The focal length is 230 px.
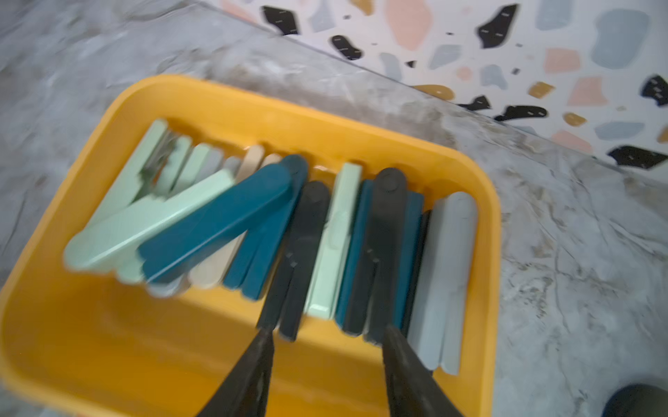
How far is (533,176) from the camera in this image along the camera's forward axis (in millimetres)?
288

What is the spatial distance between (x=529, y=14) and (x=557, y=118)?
0.139 meters

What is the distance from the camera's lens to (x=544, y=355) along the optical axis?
237mm

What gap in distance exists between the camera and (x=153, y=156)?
22.7 cm

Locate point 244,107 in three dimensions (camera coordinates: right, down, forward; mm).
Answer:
(-80, -88, 222)

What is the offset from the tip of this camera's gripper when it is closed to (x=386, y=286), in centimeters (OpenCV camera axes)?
(4.6, 1.1, 9.8)

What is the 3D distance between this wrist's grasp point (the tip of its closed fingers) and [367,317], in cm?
10.6

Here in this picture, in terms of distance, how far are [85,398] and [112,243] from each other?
0.100 meters

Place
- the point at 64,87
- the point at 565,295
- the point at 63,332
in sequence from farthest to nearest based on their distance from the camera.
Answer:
the point at 64,87 → the point at 565,295 → the point at 63,332

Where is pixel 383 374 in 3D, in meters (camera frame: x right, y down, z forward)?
(0.052, 0.150, 0.224)

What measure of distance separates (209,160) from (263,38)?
194 millimetres

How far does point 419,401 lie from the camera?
62mm

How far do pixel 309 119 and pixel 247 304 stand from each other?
180 millimetres

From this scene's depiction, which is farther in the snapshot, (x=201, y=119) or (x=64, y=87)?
(x=64, y=87)

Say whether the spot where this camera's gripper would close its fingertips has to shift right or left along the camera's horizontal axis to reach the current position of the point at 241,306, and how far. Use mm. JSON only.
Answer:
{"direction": "left", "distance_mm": 88}

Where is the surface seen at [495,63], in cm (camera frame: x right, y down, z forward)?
(19.3, -15.6, 27.1)

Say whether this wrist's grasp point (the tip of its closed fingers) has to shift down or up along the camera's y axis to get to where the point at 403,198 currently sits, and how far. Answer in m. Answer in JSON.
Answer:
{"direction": "up", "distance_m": 0.058}

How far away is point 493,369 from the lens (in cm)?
16.7

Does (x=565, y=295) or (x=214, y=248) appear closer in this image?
(x=214, y=248)

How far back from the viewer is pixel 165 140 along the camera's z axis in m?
0.235

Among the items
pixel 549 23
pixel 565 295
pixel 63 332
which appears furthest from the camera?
pixel 565 295

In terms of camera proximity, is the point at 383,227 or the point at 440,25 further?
the point at 440,25

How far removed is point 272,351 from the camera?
9.2 cm

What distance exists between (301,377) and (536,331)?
0.245m

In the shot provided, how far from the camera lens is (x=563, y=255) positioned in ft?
0.866

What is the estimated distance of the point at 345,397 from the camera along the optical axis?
0.216 metres

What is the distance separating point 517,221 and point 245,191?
0.302 meters
